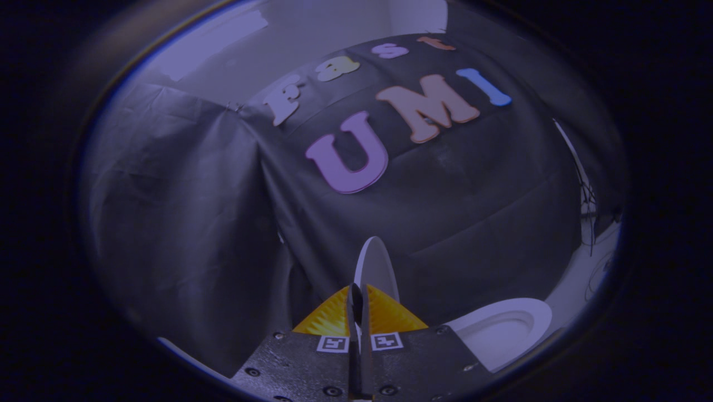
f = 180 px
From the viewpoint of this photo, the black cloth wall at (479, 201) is 467mm away.
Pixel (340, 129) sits 642mm from the camera.
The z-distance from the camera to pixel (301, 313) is 429mm.
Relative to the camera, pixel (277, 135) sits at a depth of 760mm.
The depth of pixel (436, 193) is 516mm.
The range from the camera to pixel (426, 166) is 530mm.
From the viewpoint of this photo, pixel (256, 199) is 574mm away.
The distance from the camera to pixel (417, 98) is 546mm.
